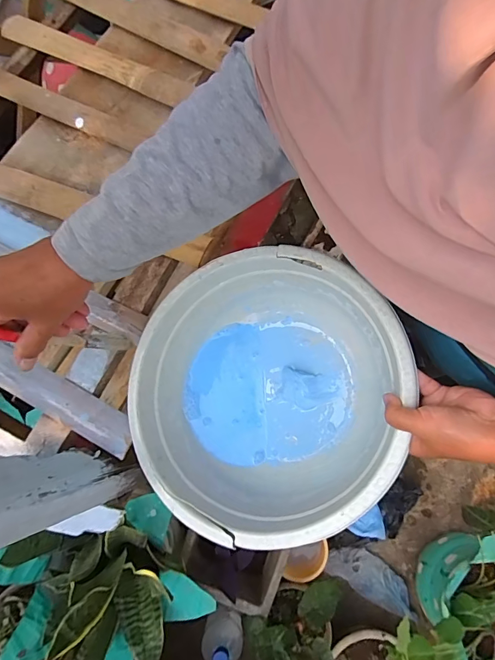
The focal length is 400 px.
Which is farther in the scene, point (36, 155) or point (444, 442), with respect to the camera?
point (36, 155)

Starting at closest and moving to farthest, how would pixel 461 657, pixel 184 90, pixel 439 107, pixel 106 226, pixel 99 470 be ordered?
pixel 439 107, pixel 106 226, pixel 99 470, pixel 184 90, pixel 461 657

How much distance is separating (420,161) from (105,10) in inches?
24.89

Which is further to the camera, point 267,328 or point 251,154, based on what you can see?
point 267,328

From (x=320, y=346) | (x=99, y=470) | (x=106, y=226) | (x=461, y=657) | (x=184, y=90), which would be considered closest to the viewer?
(x=106, y=226)

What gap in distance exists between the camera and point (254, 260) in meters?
0.448

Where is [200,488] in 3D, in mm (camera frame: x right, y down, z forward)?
(-48, 173, 454)

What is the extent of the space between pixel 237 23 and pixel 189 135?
42.9cm

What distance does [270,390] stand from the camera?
20.43 inches

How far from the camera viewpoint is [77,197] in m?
0.536

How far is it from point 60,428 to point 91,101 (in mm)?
463

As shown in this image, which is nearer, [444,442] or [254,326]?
[444,442]

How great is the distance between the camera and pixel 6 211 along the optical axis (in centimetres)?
56.6

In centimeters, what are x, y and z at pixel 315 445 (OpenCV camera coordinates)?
(8.6, 13.7, 47.9)

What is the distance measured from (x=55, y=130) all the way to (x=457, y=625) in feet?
3.774

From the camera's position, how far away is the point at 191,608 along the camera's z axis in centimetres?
82.0

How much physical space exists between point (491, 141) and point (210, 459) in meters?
0.435

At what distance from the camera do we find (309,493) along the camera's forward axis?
44.8cm

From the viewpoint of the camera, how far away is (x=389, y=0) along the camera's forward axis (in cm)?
19.0

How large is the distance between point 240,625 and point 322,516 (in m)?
0.700

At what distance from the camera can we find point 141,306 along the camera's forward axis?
50.9 centimetres

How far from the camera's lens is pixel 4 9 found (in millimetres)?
989

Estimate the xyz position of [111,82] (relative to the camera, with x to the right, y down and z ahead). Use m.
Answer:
(-0.194, -0.364, 0.591)
